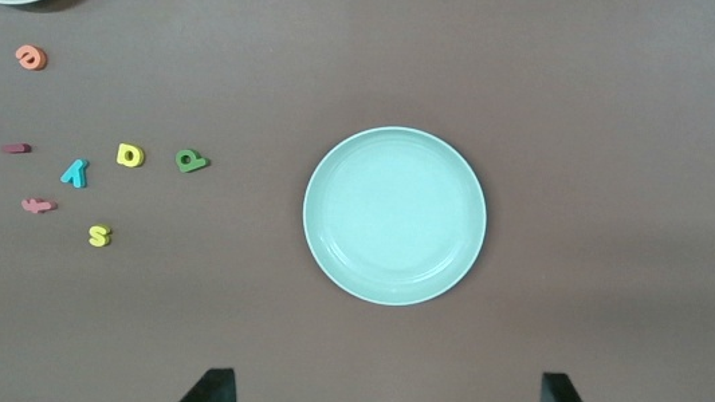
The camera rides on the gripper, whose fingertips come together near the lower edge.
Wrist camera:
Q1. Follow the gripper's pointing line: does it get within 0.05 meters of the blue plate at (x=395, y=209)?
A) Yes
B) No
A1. A

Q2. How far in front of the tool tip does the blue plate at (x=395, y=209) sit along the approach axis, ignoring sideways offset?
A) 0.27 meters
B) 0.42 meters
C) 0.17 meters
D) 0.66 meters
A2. B

